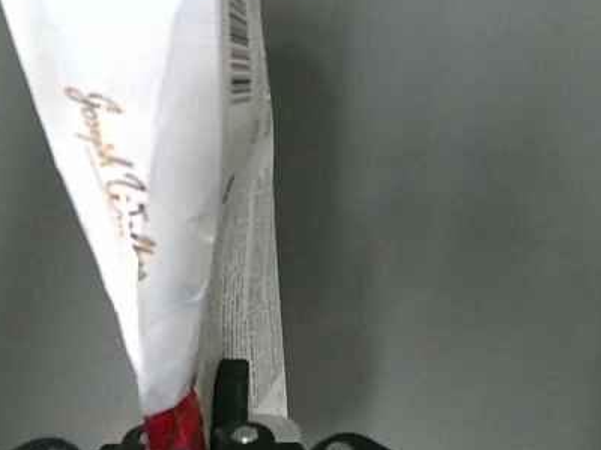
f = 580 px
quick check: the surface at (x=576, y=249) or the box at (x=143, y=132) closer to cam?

Closer: the box at (x=143, y=132)

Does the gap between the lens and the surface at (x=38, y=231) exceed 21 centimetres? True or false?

true

